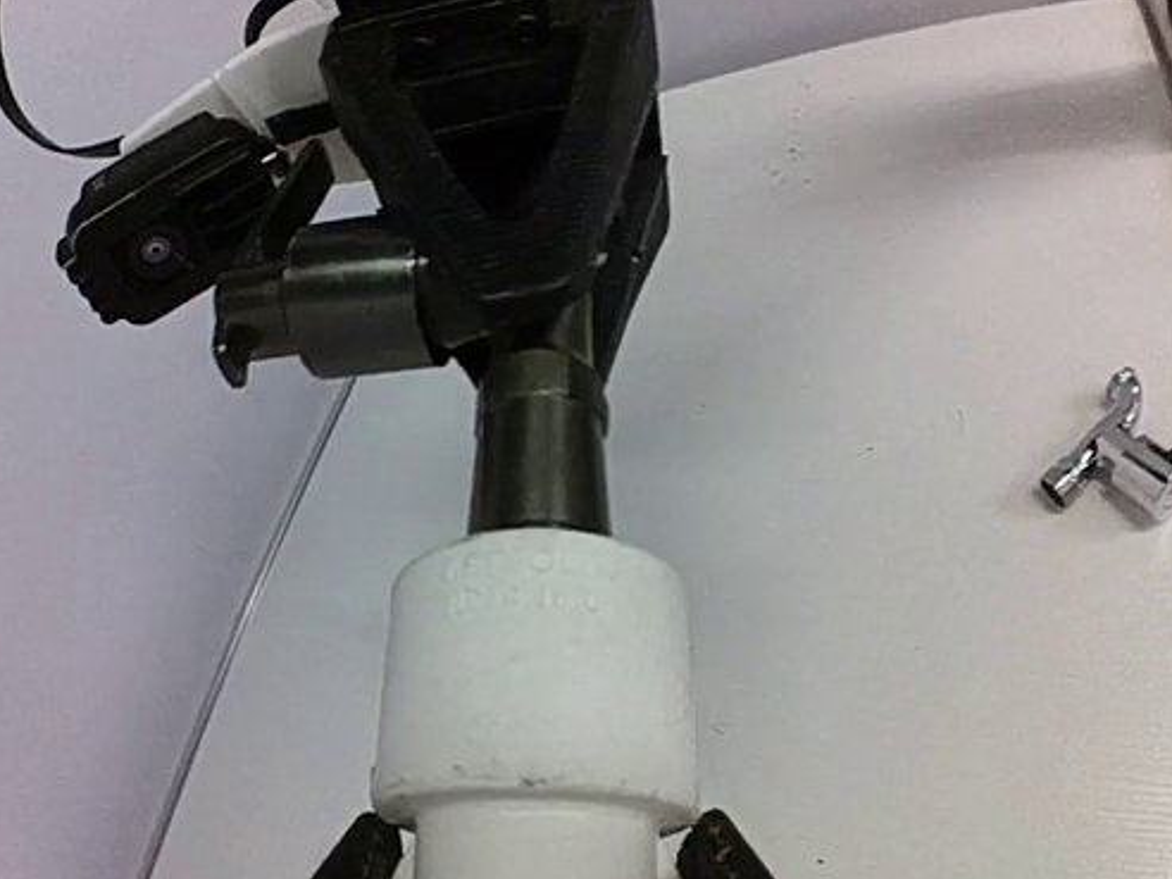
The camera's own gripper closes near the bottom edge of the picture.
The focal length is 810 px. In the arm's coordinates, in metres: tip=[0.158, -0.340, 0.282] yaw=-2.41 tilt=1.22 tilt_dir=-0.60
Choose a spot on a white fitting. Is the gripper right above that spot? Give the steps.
White fitting: at (537, 763)
Where the gripper would land: (553, 839)
Error right in the image ≈ 0.014 m
Error up in the image ≈ 0.002 m
Image right, in the arm's axes = (cos(yaw), sin(yaw)) = (cos(-2.41), sin(-2.41)) = (-0.744, -0.668)
Image up, in the arm's axes = (-sin(yaw), cos(yaw)) = (0.668, -0.744)
Move = error right * image right + error up * image up = 0.014 * (-0.744, -0.668) + 0.002 * (0.668, -0.744) = (-0.009, -0.011) m
Goal = tip + move = (0.158, -0.340) + (-0.009, -0.011) = (0.149, -0.351) m
Distance to move = sqrt((-0.009)^2 + (-0.011)^2) = 0.014 m
Lined up (within 0.02 m)? 0.014 < 0.02, so yes
